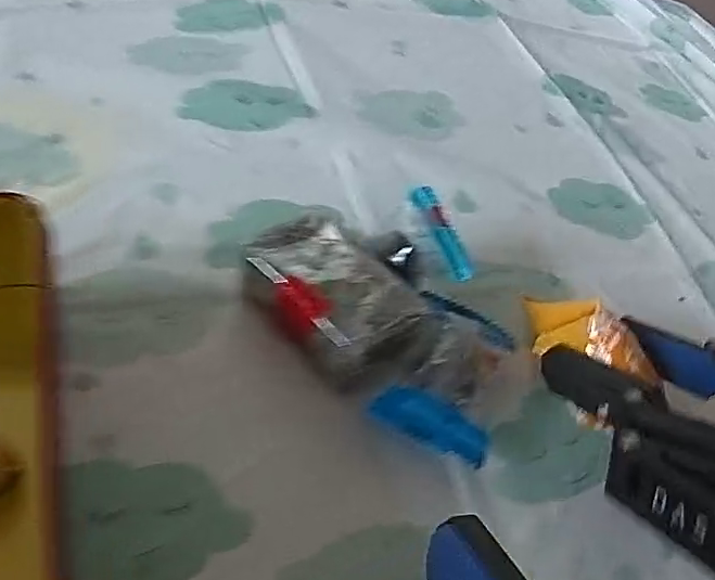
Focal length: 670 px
- Let me know the depth of the spot at x=358, y=461. No need to be exact.
- 22 cm.
- Depth comparison between the spot at x=277, y=391 and the spot at x=230, y=517: which is farther?
- The spot at x=277, y=391.
- Tell me which of the spot at x=74, y=545 and the spot at x=528, y=223 is more distant from the lens.
- The spot at x=528, y=223.
- The spot at x=359, y=101 or the spot at x=565, y=370: which one is farther away from the camera?
- The spot at x=359, y=101.
- Work out how far the spot at x=528, y=223 is from the spot at x=74, y=545. No need to be exact.
- 24 cm.
